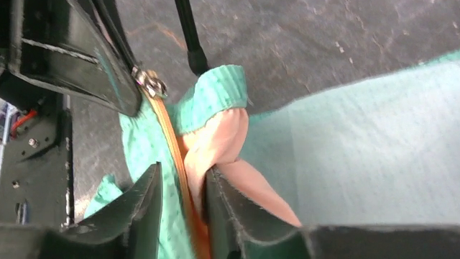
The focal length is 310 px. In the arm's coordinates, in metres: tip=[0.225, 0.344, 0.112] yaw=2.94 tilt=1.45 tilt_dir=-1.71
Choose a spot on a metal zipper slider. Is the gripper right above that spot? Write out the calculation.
Metal zipper slider: at (149, 81)
Spot straight below the gripper: (183, 169)
Gap right in the picture ~ -0.016 m
Gap up in the picture ~ 0.052 m
Picture right, in the arm's axes = (cos(yaw), sin(yaw)) = (cos(2.94), sin(2.94)) = (-0.980, 0.200)
Picture up, in the arm's axes = (-sin(yaw), cos(yaw)) = (-0.200, -0.980)
Move = gap right * picture right + gap up * picture up = -0.016 * (-0.980, 0.200) + 0.052 * (-0.200, -0.980) = (0.005, -0.054) m
New position = tip + move = (0.225, 0.344) + (0.005, -0.054) = (0.230, 0.290) m
Distance to move = sqrt(0.005**2 + (-0.054)**2) = 0.054 m
Lined up (within 0.02 m)? 0.054 >= 0.02, so no
